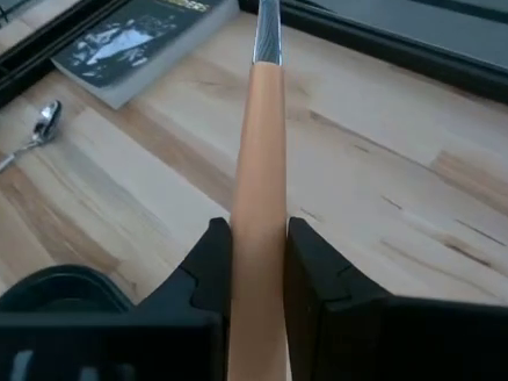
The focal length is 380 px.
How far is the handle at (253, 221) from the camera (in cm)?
10.6
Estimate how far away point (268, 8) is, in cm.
12.5
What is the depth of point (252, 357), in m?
0.096
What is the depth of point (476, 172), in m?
0.297
